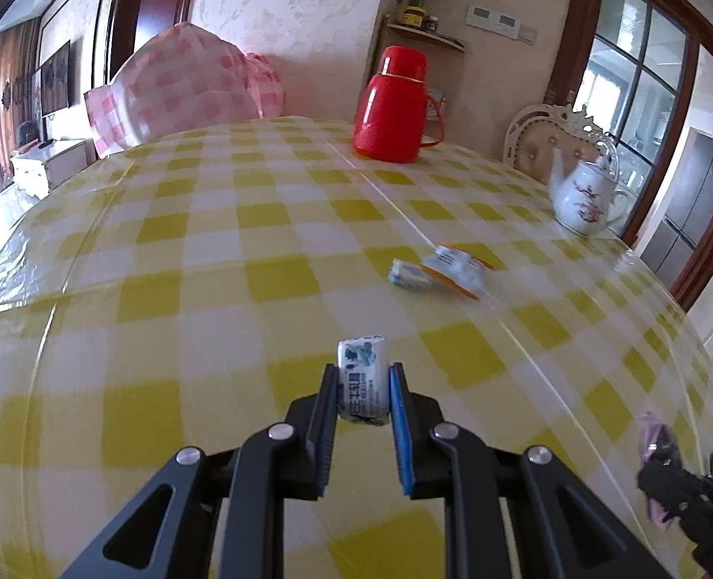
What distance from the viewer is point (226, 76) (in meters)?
0.850

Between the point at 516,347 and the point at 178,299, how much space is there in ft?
0.918

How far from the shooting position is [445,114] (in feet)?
3.939

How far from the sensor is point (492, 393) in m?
0.195

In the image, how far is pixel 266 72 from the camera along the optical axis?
989mm

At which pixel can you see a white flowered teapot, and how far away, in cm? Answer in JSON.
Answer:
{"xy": [584, 195], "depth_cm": 44.6}

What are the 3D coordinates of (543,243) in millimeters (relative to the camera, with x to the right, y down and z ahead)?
(292, -74, 415)

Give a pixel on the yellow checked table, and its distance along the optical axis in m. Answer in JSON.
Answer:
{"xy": [217, 280], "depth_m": 0.236}

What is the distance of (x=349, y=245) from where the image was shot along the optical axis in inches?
12.02

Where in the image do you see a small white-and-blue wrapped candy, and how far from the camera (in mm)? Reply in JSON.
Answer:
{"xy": [363, 380], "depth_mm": 114}

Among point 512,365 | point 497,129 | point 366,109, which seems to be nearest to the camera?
point 512,365

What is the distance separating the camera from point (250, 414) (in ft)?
0.516

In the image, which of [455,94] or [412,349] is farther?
[455,94]

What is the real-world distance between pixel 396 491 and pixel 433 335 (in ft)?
0.409

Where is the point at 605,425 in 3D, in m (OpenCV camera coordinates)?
(0.210, 0.114, 0.177)

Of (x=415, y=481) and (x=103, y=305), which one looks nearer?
(x=415, y=481)

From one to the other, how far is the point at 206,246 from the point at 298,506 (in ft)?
0.777

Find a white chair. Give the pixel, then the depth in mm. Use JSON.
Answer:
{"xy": [541, 135], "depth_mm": 1037}

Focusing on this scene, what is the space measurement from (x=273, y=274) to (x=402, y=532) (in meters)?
0.212

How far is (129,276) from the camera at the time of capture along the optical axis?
21.8 centimetres

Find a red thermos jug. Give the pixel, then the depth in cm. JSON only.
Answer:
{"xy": [392, 105], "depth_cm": 49.5}

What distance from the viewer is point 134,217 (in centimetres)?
28.8
